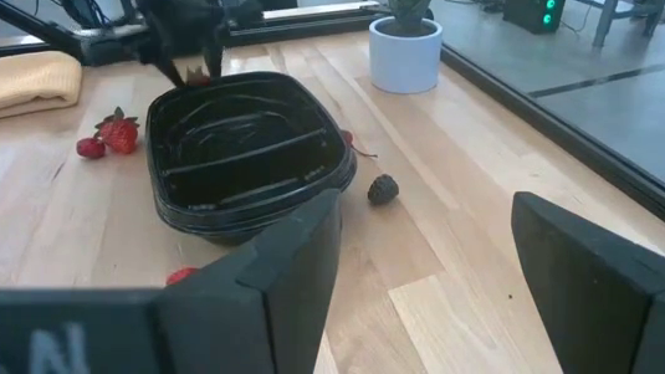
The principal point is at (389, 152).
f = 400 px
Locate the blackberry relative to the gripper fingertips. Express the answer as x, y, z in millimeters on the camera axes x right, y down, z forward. (-13, 17, 240)
